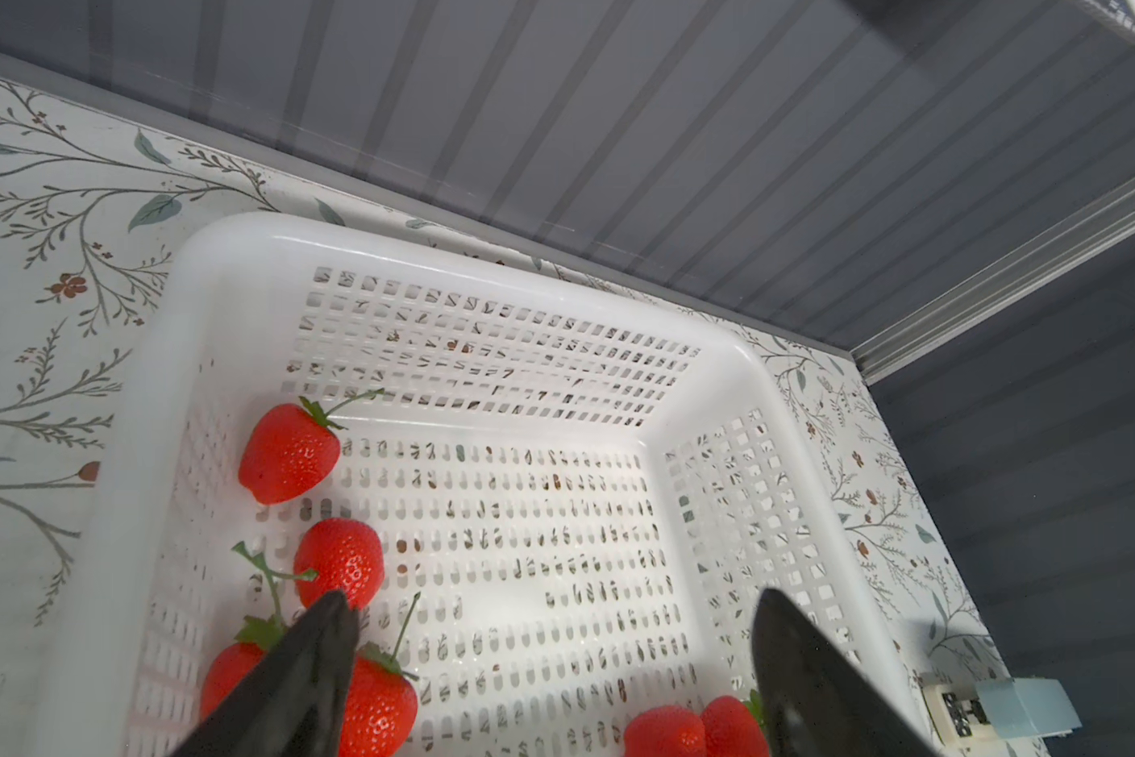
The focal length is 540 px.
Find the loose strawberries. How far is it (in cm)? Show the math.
Position in the image: (340, 562)
Edge pixels: (295, 560), (384, 566)
Span in pixels = sqrt((384 - 295)^2 + (566 - 560)^2) = 89 px
Real span ≈ 3.8 cm
Distance = focal length * real span / span in pixels = 540 * 3.8 / 89 = 23.1 cm
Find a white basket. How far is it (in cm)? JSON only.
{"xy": [244, 245], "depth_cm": 21.6}
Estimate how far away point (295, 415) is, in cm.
25.9
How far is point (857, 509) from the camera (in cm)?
53.4
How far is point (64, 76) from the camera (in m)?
0.338
